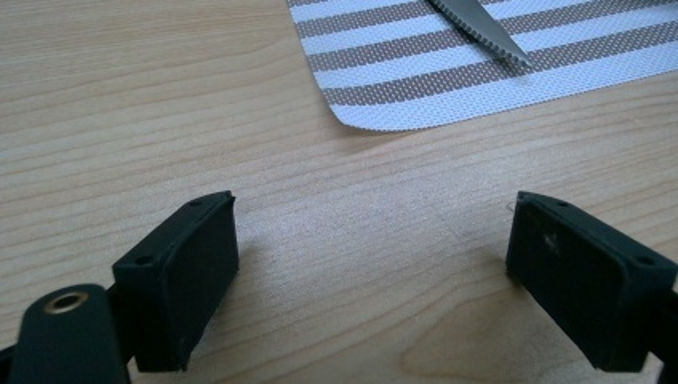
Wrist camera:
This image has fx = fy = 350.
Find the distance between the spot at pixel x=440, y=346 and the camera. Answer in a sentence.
The camera is separated from the spot at pixel x=440, y=346 by 3.6 in.
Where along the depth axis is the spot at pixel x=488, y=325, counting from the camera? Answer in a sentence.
By my estimate, the spot at pixel x=488, y=325 is 3.7 in from the camera.
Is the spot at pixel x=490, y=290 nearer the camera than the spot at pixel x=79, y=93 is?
yes
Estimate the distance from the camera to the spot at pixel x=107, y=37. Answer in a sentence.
In this image, the depth of the spot at pixel x=107, y=37 is roughly 5.8 in.
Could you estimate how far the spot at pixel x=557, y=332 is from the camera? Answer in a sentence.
By my estimate, the spot at pixel x=557, y=332 is 3.7 in from the camera.
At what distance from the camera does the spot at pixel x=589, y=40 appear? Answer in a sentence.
The spot at pixel x=589, y=40 lies at roughly 5.9 in from the camera.
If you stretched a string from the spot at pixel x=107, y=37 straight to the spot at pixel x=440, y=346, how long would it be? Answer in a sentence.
The distance of the spot at pixel x=107, y=37 from the spot at pixel x=440, y=346 is about 6.9 in.
